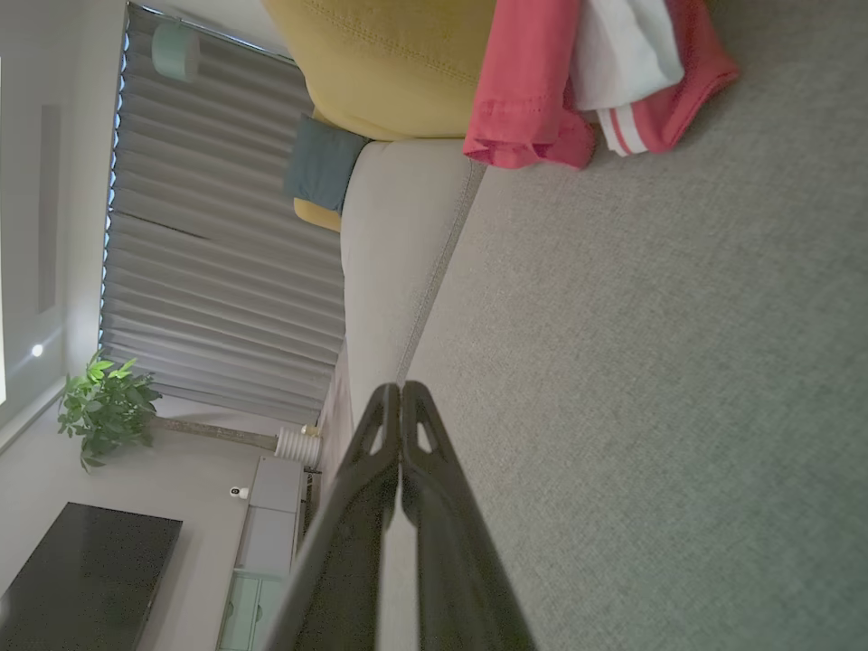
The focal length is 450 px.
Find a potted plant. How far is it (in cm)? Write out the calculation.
Location: (107, 408)
Opposite edges: (83, 374), (133, 445)
Size in pixels = √((133 - 83)² + (445 - 374)²) = 87 px
Physical size ≈ 64.2 cm
Depth = focal length · physical size / size in pixels = 450 · 64.2 / 87 = 332.1 cm
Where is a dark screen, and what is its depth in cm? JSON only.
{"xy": [80, 579], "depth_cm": 238.9}
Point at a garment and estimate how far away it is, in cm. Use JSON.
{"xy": [541, 81], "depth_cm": 17.5}
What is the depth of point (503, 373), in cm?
25.6
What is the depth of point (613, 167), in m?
0.205
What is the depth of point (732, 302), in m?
0.140
